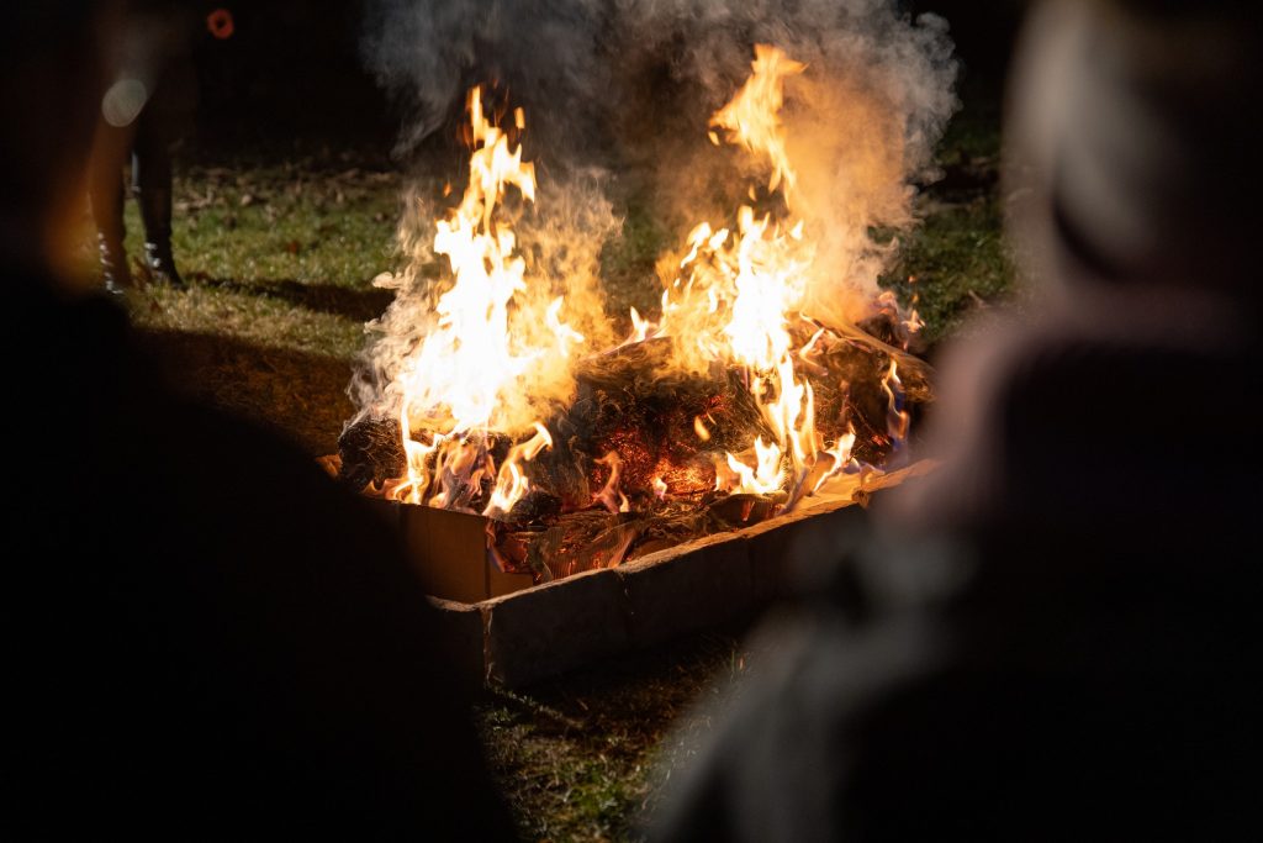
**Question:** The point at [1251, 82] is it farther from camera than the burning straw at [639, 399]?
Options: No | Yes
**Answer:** No

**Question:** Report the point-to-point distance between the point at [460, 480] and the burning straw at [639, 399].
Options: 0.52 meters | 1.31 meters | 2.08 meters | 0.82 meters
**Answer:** 0.52 meters

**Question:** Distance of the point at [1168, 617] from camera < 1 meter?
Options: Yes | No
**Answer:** No

